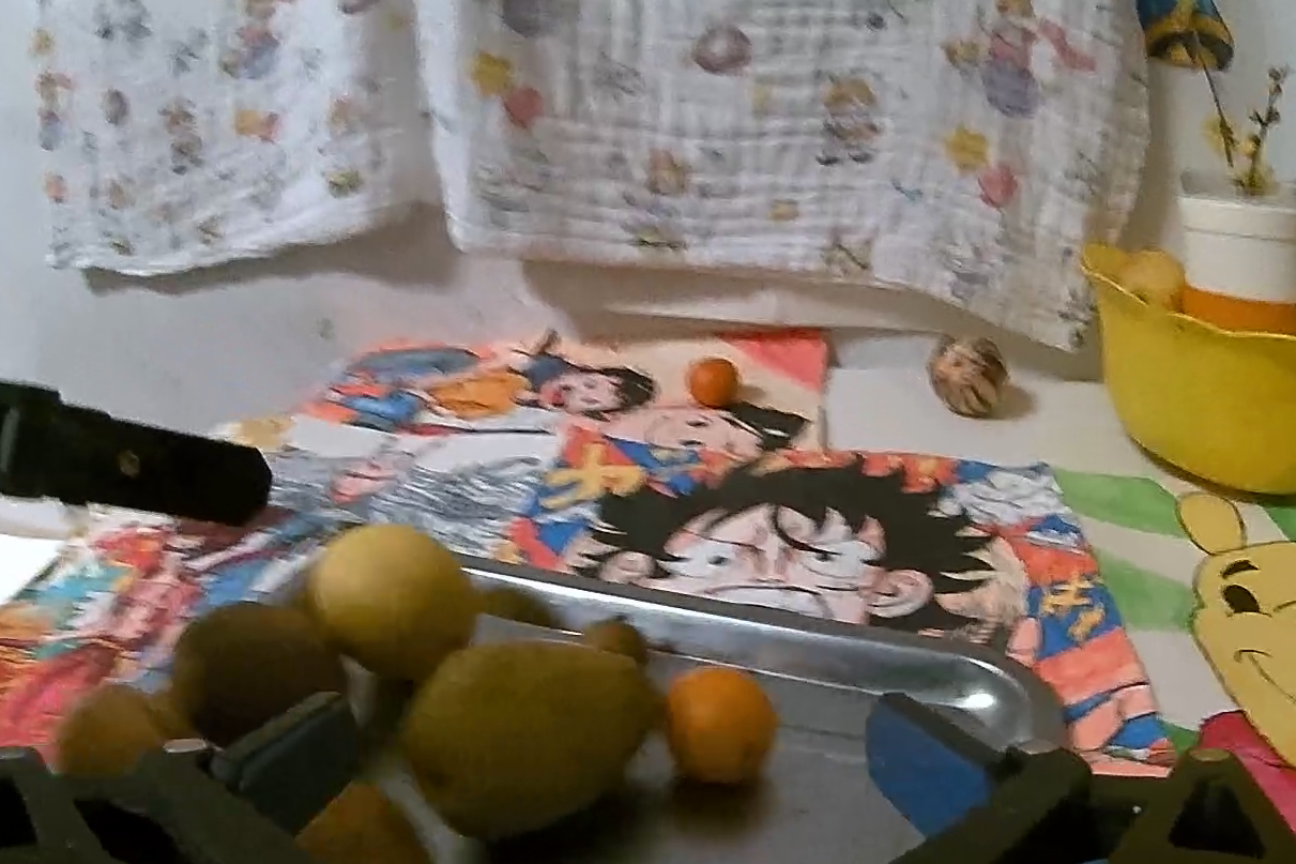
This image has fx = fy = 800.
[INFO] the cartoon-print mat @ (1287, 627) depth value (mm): 245
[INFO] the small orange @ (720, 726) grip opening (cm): 3
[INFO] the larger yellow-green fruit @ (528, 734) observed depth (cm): 19
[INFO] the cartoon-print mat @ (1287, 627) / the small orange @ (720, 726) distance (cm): 26
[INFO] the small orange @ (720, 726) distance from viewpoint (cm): 22
